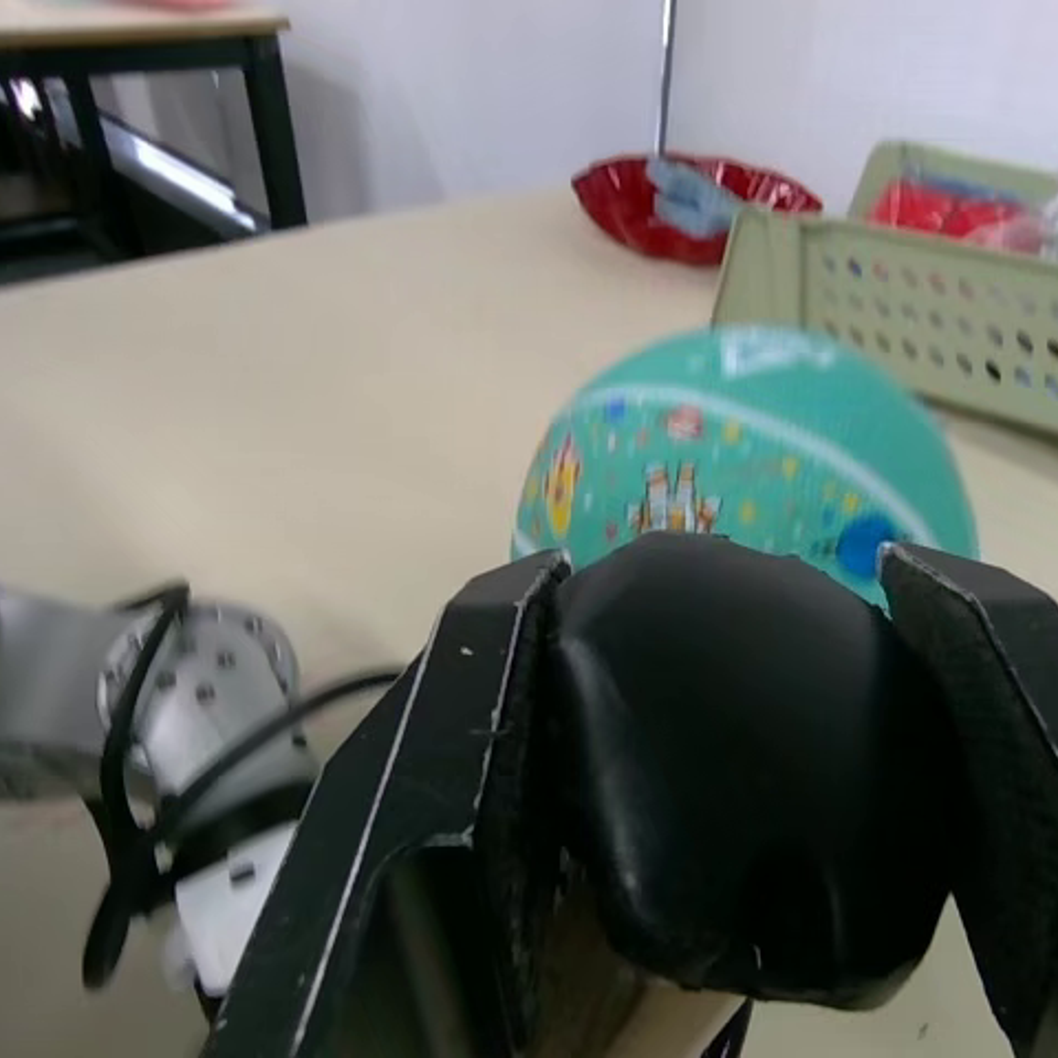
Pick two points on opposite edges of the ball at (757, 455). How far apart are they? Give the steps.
Actual size ≈ 14.7 cm
Edges: (548, 430), (959, 481)
Apparent size = √((959 - 548)² + (481 - 430)²) = 414 px
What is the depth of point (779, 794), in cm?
6.5
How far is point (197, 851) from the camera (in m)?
0.23
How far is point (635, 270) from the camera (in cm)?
75.8
